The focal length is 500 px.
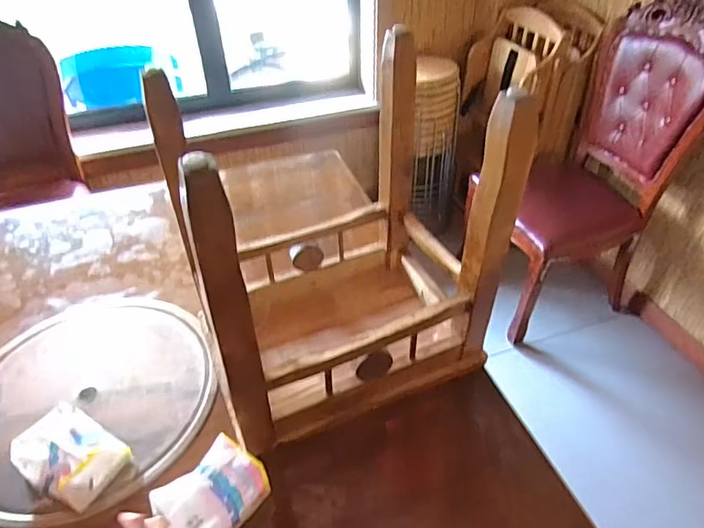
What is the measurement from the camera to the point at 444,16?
6.485 ft

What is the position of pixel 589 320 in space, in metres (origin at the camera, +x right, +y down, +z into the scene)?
(0.892, 0.212, 1.867)

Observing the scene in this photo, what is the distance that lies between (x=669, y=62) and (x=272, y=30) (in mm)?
1543

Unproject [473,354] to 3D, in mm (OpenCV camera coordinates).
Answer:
(184, 136, 753)

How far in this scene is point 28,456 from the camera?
0.644 metres

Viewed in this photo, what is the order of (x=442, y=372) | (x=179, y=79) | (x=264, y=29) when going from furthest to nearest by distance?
(x=264, y=29), (x=179, y=79), (x=442, y=372)

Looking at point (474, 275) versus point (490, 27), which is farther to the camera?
point (490, 27)

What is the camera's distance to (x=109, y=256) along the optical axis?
1016mm

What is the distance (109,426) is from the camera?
0.735m

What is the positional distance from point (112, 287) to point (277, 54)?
161.2 cm

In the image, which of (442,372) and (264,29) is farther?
(264,29)

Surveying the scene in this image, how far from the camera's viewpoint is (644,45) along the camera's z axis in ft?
4.896

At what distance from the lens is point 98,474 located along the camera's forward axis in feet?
2.111

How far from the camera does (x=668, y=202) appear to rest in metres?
1.632

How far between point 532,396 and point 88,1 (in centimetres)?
203.9

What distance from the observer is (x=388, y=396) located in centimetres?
71.9

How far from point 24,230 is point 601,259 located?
179.2 centimetres

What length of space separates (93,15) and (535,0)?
5.329ft

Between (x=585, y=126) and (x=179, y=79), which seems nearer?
(x=585, y=126)

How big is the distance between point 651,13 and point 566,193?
2.071 feet

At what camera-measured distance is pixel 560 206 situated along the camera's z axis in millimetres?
1914

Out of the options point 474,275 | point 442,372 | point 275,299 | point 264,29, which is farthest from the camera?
point 264,29

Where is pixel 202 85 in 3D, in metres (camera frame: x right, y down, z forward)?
(-0.629, -0.752, 2.093)
